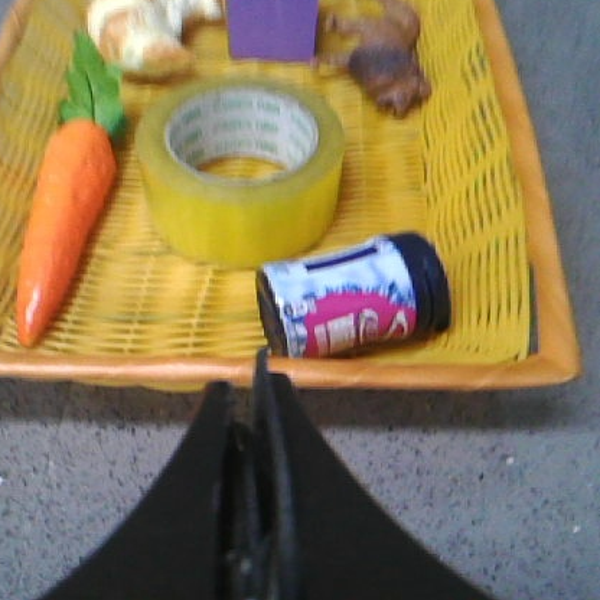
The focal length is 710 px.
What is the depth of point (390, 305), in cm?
30.3
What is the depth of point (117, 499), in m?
0.302
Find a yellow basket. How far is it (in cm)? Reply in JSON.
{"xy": [152, 319], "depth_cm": 35.5}
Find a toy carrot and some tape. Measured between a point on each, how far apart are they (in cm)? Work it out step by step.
Toy carrot: pixel (75, 179), depth ≈ 38.1 cm
Tape: pixel (222, 219), depth ≈ 34.5 cm
Difference in the image plane ≈ 8.3 cm
Depth difference = 38.1 - 34.5 = 3.6 cm
Total distance = sqrt(difference in the image plane^2 + depth difference^2) = sqrt(8.3^2 + 3.6^2) = 9.0 cm
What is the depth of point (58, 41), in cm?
46.5
